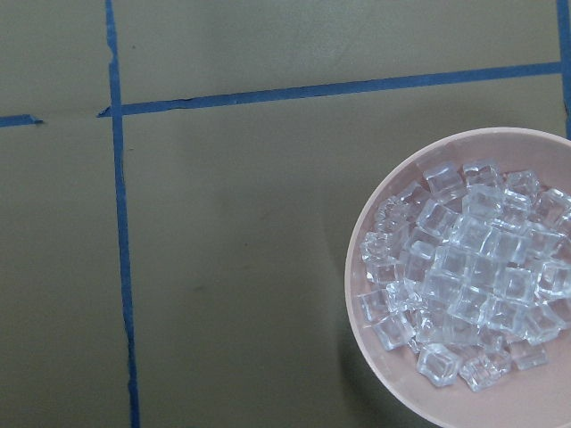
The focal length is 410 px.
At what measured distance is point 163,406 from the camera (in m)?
0.383

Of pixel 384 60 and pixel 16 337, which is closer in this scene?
pixel 384 60

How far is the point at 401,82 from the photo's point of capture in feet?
1.199

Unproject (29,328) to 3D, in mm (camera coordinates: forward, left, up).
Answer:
(395, 247, -112)

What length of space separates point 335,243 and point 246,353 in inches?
5.09

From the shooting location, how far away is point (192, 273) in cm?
38.1

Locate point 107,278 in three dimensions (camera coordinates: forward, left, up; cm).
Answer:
(38.8, 16.9, -6.2)

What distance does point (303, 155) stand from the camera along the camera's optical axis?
37.3 centimetres

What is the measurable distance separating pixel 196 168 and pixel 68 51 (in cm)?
16.9

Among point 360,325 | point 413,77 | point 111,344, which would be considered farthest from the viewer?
point 111,344

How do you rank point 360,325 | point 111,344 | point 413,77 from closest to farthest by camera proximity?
point 360,325 → point 413,77 → point 111,344

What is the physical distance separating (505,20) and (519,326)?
258mm

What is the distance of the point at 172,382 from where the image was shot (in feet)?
1.256

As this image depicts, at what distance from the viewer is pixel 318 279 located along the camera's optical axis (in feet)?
1.218

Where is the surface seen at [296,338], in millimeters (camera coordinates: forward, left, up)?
(373, -9, -114)

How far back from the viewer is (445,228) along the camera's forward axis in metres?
0.310

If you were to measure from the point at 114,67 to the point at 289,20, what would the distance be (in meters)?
0.169

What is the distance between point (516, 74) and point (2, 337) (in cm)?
53.4

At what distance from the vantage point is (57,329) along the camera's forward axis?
0.393 m

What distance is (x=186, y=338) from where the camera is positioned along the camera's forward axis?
382mm

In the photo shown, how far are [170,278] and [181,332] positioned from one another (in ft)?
0.166

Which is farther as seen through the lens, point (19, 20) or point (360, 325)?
point (19, 20)

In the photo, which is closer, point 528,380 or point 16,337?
point 528,380
